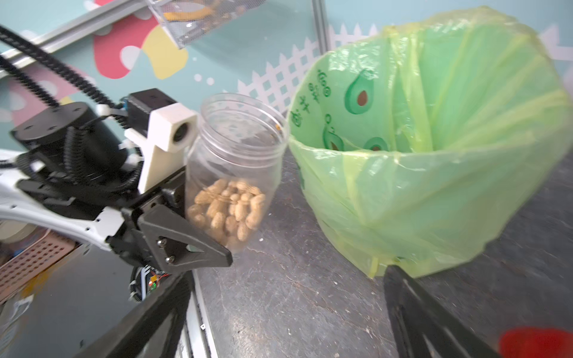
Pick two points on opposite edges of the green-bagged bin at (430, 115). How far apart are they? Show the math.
Physical span ≈ 26.8 cm
Edge pixels: (386, 27), (482, 249)
Span in pixels = √((482 - 386)² + (249 - 27)²) = 242 px
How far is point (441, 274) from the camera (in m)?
0.305
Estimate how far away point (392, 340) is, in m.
0.278
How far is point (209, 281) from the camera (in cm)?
41.9
